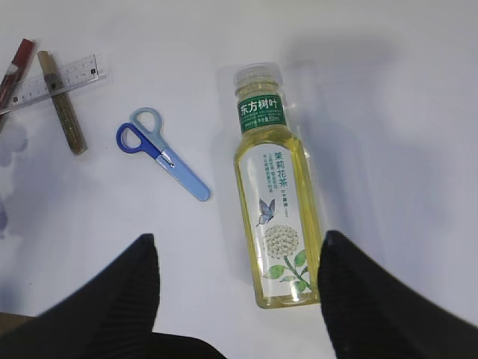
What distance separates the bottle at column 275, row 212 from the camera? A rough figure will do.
11 in

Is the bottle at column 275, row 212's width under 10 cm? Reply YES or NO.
YES

